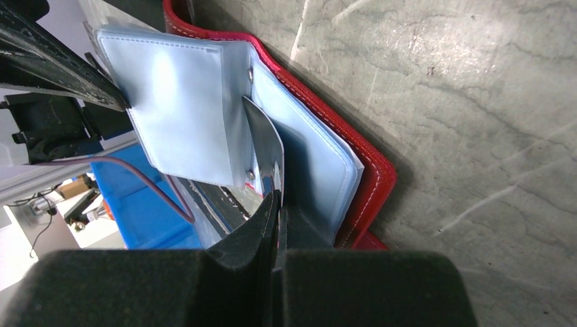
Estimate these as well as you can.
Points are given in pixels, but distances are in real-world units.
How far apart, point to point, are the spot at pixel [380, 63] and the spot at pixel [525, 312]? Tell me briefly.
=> Roughly 7.6 cm.
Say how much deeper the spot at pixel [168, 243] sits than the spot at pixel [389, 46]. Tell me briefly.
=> Looks like 47.0 cm.
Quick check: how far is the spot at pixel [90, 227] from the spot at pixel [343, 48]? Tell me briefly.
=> Roughly 160.9 cm.
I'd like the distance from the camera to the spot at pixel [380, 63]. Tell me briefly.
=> 8.0 cm from the camera.
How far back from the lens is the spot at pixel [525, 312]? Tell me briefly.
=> Maybe 7.7 cm.
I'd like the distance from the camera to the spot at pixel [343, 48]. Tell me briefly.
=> Estimated at 8.8 cm.
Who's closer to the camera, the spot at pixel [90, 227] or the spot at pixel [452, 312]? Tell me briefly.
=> The spot at pixel [452, 312], I think.
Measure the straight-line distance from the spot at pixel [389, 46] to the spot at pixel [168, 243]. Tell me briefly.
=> Around 56.5 cm, point to point.
